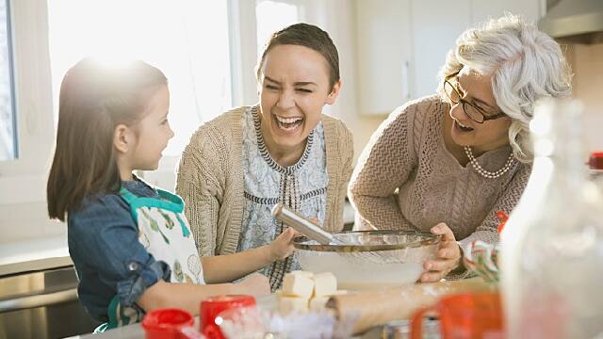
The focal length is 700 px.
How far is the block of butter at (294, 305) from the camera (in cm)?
90.9
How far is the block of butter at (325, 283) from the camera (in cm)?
93.3
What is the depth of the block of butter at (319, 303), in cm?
90.3
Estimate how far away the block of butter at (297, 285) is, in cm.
92.0
